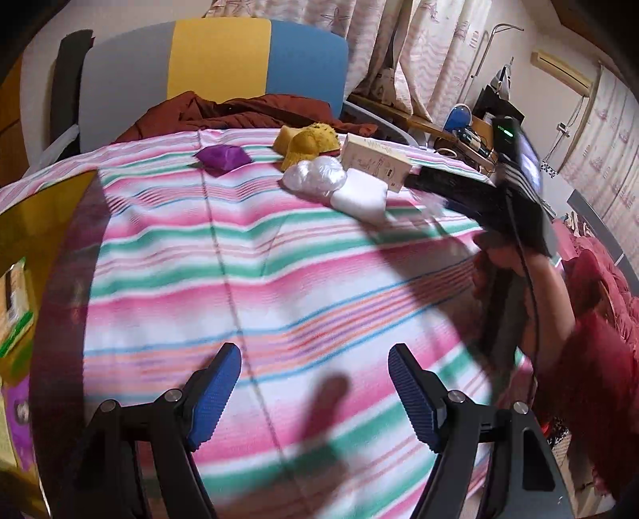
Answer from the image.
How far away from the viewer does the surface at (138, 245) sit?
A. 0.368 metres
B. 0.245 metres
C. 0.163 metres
C
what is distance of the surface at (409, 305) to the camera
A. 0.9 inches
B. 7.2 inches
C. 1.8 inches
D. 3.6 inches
B
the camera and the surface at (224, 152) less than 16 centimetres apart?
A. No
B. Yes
A
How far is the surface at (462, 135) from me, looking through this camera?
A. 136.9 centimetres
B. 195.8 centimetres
A
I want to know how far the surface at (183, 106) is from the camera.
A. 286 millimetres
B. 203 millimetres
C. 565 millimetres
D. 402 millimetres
D
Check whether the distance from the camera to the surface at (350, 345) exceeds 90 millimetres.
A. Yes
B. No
A
